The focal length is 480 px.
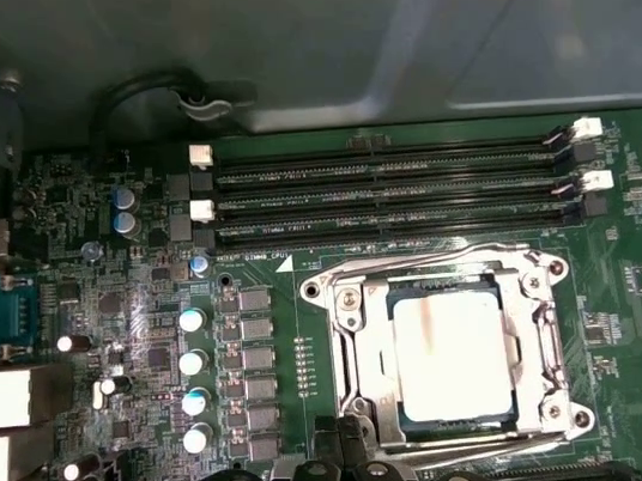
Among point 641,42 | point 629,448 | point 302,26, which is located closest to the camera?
point 302,26

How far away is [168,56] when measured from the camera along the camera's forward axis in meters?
0.139

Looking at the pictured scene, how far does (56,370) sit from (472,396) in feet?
0.472

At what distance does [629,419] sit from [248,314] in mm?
146

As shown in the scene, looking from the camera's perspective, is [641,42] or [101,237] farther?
[101,237]

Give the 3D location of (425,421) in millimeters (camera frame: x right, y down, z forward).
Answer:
(37, 64, 168)

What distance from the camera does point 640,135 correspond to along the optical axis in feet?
0.649

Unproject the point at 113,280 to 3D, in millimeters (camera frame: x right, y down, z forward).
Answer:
(-78, 15, 175)

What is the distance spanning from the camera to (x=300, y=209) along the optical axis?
7.17 inches

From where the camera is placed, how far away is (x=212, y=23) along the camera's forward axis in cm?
12.7

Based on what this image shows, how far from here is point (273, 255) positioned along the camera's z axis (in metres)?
0.180

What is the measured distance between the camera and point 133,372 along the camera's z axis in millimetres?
170

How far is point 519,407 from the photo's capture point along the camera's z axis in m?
0.168

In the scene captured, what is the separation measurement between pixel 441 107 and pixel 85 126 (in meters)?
0.133

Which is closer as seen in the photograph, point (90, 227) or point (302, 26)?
point (302, 26)

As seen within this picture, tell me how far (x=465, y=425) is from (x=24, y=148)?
19.6 centimetres

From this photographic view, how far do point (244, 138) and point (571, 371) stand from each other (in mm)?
153

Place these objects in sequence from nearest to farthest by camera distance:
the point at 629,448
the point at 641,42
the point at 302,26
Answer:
the point at 302,26
the point at 641,42
the point at 629,448

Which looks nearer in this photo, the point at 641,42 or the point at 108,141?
the point at 641,42

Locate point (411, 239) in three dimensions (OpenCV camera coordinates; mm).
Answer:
(34, 0, 183)

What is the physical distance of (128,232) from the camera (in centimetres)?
17.2

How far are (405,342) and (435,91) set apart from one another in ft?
0.298

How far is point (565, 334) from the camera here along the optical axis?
0.594 feet
